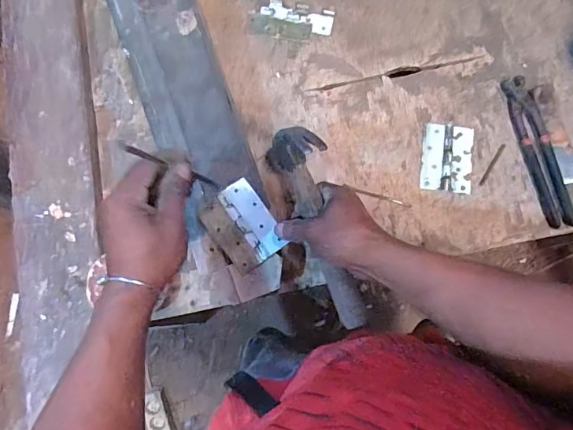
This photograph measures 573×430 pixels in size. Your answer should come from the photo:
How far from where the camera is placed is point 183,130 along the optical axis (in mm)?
563

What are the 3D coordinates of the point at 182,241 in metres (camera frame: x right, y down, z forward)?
(-0.094, 0.024, 0.418)

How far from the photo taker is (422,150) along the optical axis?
0.624m

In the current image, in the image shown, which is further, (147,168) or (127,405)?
(147,168)

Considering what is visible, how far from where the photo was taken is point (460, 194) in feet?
1.988

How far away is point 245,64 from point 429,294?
42.6 cm

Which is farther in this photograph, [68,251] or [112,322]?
[68,251]

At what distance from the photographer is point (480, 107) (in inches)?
24.96

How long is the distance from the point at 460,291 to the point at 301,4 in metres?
0.495

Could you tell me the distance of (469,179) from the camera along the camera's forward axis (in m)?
0.606

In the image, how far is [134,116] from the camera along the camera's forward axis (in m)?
0.656

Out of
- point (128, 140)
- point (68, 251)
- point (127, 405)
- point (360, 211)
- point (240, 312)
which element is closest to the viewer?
point (127, 405)

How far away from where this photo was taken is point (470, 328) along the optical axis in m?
0.366

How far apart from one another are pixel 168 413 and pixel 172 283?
28.61 inches

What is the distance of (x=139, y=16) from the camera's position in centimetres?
57.7

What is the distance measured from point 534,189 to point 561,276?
66.8 cm

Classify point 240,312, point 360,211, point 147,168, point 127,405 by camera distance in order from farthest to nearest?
1. point 240,312
2. point 360,211
3. point 147,168
4. point 127,405

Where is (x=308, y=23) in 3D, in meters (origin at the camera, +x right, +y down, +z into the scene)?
(0.033, -0.285, 0.664)

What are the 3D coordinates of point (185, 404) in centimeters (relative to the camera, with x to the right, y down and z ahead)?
(-25.9, 48.8, 117.3)

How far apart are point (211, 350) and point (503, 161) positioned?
869 millimetres

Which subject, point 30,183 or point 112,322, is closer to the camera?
point 112,322

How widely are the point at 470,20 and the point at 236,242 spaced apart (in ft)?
1.597

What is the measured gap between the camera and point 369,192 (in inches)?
24.19
